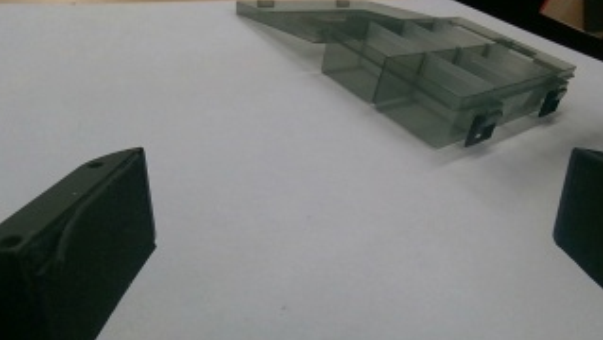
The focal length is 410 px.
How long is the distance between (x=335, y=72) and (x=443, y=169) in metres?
0.122

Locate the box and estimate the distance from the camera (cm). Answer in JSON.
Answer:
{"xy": [424, 61], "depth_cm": 31.3}

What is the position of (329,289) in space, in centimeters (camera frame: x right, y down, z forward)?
(1.2, 4.9, 16.9)

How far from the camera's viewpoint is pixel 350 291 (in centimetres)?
17.0

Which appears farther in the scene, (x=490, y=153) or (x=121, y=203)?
(x=490, y=153)

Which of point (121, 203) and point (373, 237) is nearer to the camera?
point (121, 203)

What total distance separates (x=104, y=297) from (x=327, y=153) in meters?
0.185

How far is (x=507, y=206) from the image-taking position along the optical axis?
0.240 m

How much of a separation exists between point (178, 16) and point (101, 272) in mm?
362

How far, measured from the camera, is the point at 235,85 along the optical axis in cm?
29.6

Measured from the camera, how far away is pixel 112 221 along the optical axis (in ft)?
0.250

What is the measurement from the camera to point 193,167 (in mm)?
216

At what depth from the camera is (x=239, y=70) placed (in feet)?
1.041

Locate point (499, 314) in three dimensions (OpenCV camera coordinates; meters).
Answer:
(0.085, 0.062, 0.175)

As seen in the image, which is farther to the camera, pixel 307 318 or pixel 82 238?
pixel 307 318

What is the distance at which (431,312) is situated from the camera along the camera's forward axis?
16.9 centimetres

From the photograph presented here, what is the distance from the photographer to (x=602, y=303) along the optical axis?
7.53 inches

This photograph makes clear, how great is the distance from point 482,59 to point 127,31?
293 mm
